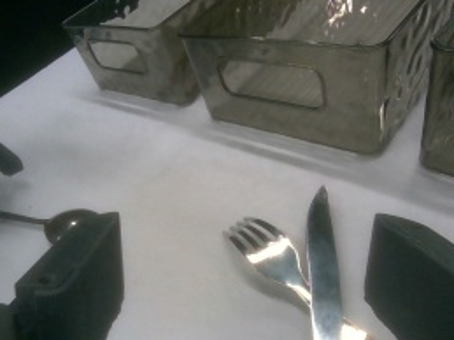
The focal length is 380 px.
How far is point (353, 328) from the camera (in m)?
0.170
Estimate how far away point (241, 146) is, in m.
0.294
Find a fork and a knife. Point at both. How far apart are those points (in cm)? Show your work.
Fork: at (260, 240), depth ≈ 21.4 cm
Knife: at (326, 319), depth ≈ 17.5 cm
Gap in the image plane ≈ 4.2 cm
Depth gap = 21.4 - 17.5 = 3.9 cm
Distance = sqrt(gap in the image plane^2 + depth gap^2) = sqrt(4.2^2 + 3.9^2) = 5.7 cm
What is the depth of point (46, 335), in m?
0.067
